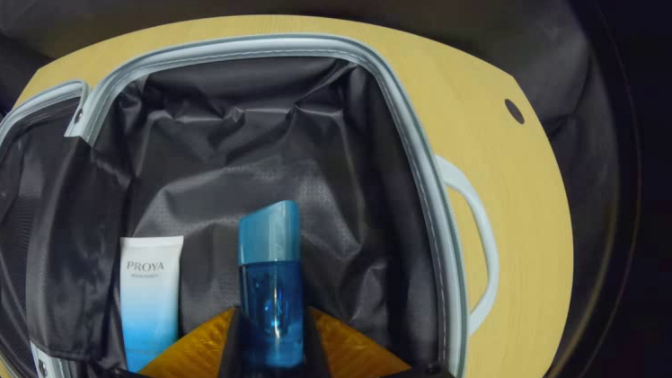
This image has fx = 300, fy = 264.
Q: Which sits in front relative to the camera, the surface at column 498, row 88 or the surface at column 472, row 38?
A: the surface at column 498, row 88
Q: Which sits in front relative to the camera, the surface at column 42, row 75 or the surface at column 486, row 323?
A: the surface at column 486, row 323
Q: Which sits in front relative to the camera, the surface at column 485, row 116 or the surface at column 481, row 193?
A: the surface at column 481, row 193
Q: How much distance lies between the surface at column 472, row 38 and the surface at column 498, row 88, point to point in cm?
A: ~22.2 cm
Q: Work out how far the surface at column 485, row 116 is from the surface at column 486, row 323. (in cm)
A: ~29.2 cm
